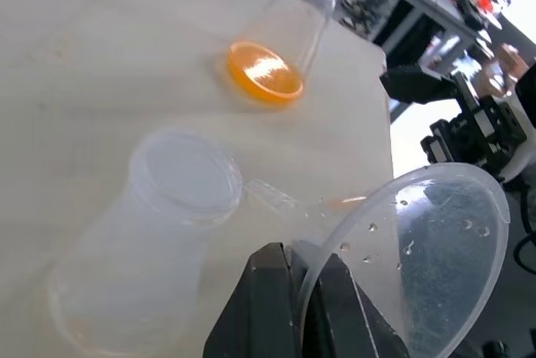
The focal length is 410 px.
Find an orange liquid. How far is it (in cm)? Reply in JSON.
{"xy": [260, 71], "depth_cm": 42.2}
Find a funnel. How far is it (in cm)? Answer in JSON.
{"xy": [421, 241], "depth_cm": 12.6}
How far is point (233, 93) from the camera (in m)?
0.39
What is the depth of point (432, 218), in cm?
12.2
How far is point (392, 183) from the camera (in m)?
0.10
